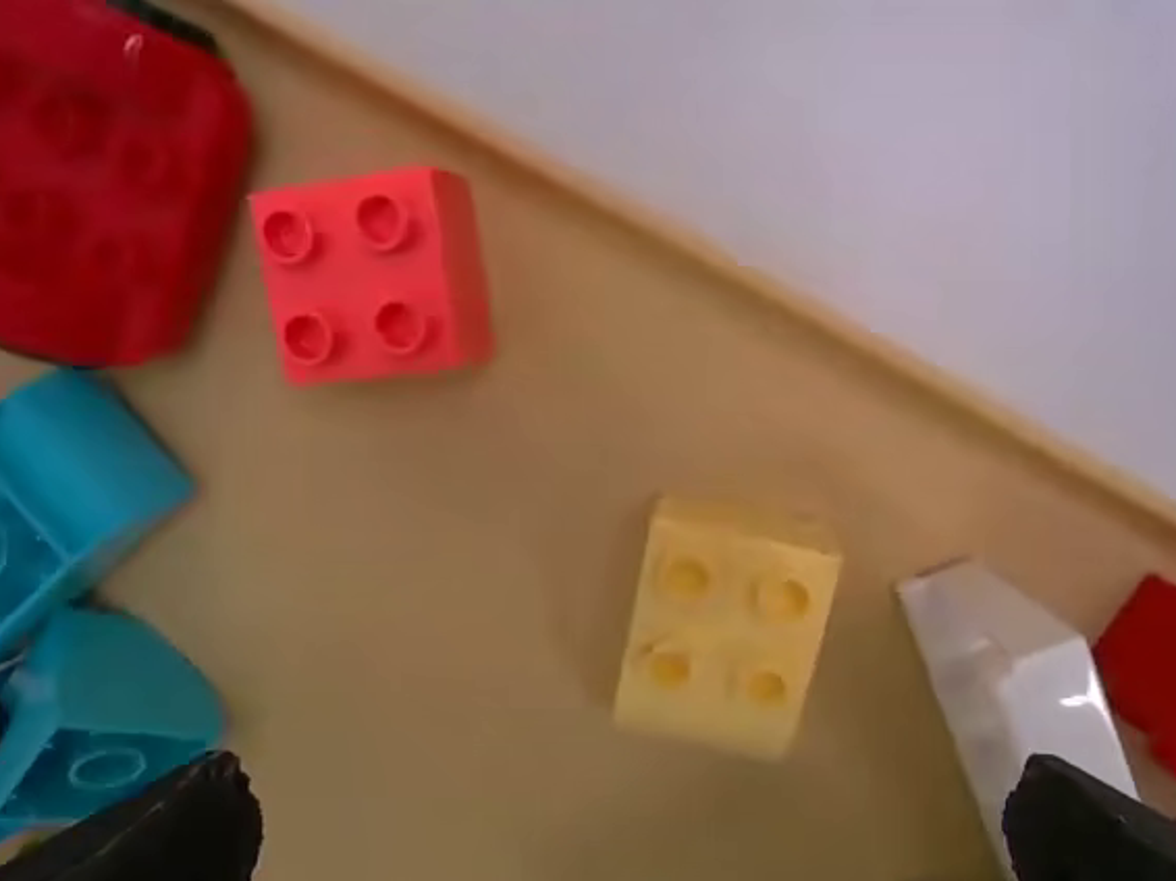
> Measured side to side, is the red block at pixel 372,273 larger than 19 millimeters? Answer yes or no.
yes
